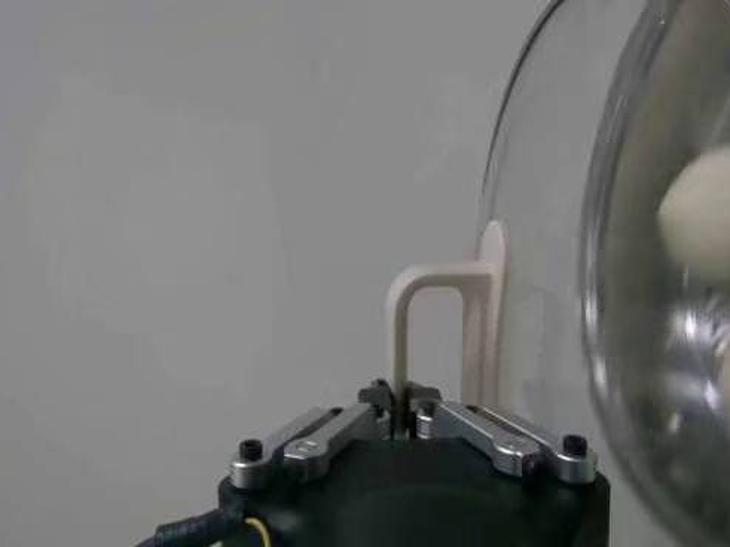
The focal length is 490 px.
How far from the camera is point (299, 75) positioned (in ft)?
1.725

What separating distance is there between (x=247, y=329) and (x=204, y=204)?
0.146 metres

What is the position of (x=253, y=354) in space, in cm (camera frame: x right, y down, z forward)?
(-12.6, 9.2, 55.5)

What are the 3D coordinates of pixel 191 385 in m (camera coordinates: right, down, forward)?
(-0.199, 0.128, 0.559)

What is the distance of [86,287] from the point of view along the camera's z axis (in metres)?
0.548

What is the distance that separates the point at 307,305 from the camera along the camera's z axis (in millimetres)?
548

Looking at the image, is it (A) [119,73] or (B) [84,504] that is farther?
(B) [84,504]

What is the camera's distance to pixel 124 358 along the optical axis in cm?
55.6

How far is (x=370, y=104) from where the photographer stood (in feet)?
1.729

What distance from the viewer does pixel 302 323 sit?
550 millimetres

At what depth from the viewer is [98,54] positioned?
20.61 inches

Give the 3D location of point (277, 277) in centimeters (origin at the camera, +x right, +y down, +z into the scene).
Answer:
(-9.8, 0.4, 54.6)

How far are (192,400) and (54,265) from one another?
0.215 metres

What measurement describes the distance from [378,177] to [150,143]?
0.250 meters

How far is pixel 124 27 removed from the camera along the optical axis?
0.521 m

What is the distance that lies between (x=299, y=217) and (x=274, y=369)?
17.4 cm

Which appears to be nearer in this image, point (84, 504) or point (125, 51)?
point (125, 51)

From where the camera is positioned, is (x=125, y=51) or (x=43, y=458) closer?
(x=125, y=51)

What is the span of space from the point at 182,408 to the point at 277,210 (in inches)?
9.92

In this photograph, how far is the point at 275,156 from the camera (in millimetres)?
534

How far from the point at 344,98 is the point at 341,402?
1.104 feet
